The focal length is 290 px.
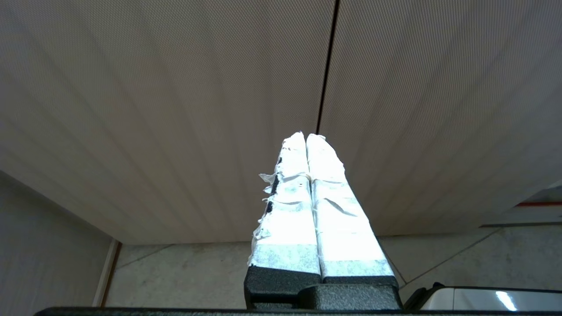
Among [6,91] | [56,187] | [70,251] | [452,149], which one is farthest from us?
[70,251]

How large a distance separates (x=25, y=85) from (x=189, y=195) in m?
0.25

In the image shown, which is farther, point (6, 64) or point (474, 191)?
point (474, 191)

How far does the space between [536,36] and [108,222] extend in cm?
67.8

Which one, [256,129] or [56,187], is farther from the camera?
[56,187]

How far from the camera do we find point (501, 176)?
1.476ft

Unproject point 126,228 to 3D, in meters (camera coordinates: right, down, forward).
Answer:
(-0.323, 0.137, 0.588)

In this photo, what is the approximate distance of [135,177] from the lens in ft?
1.34

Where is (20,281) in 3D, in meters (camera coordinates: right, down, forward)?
(-0.434, 0.198, 0.468)

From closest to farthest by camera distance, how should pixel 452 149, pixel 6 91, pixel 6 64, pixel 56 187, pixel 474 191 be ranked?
pixel 6 64 → pixel 6 91 → pixel 452 149 → pixel 56 187 → pixel 474 191

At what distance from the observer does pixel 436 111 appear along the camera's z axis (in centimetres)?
30.6

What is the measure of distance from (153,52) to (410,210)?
51.6 cm

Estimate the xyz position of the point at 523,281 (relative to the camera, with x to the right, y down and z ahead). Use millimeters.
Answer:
(584, 288, 684)

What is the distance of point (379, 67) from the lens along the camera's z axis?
0.25 m

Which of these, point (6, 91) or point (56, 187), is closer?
point (6, 91)

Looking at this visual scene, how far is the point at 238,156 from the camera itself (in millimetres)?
365

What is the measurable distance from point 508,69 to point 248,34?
238 millimetres

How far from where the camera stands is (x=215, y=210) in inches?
20.33

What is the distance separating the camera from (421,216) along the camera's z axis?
0.59m

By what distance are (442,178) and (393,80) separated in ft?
0.82

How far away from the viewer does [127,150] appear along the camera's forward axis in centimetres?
35.2

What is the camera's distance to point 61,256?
0.55 m

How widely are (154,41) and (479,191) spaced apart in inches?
21.26
